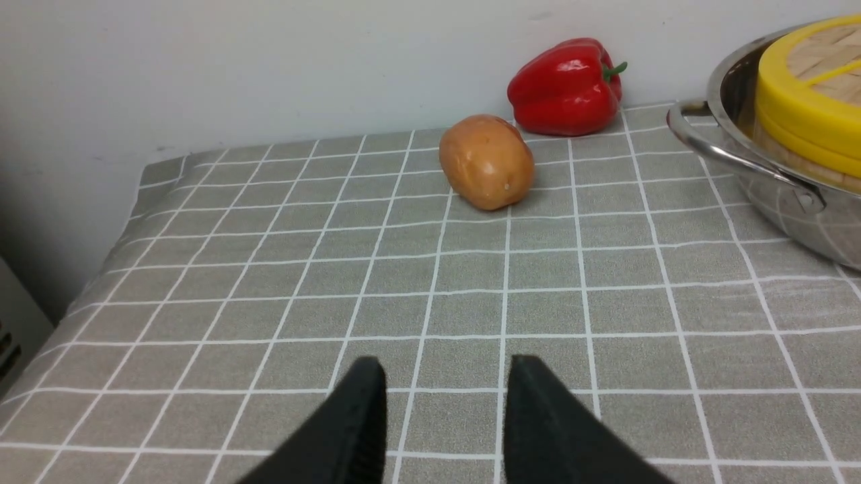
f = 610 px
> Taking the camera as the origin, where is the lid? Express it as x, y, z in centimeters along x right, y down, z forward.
20.5, -9.1, 33.2
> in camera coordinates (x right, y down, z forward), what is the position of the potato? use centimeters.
3.6, -6.4, 41.3
